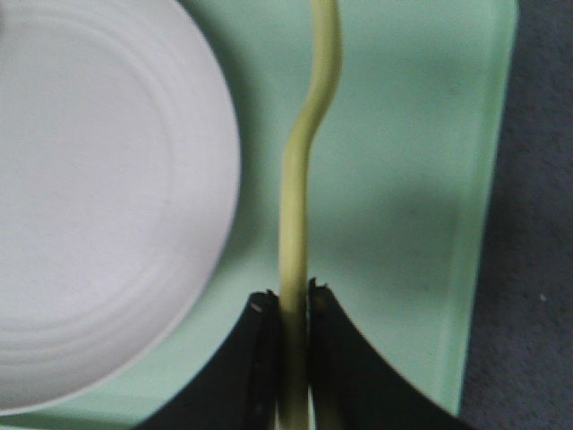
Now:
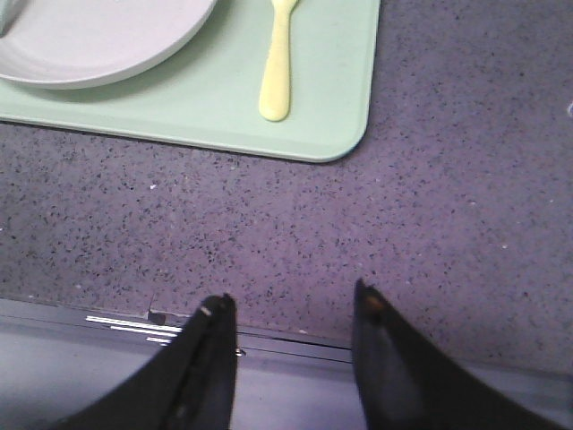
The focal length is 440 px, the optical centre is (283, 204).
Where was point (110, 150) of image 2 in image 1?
out of view
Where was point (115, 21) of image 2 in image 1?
[48, 226]
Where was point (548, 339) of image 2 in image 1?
out of view
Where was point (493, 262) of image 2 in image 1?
out of view
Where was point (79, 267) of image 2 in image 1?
out of view
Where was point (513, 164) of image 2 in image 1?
out of view
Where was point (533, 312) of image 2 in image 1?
out of view
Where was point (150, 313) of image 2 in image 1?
out of view
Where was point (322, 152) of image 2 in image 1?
out of view
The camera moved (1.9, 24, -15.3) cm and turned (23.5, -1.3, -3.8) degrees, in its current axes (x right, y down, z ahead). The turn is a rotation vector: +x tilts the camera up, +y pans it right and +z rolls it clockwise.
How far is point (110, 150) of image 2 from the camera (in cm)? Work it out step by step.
Same point in image 1: out of view, so can't triangulate
Depth by eye ~ 31.5 cm
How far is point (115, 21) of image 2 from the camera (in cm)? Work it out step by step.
Same point in image 1: (48, 226)
Lens distortion: small
With the camera's turn undone = (48, 226) rotated by (-23.5, 1.3, 3.8) degrees = (30, 402)
Disparity in y = 402 - 21 = 381 px
Pixels from centre = 402 - 204 = 198 px
Depth = (focal length * move down - pixels from centre * move ahead) / disparity = (440 * 24 - 198 * (-15.3)) / 381 = (10560 - (-3029.4)) / 381 = 13589.4 / 381 = 35.7 cm
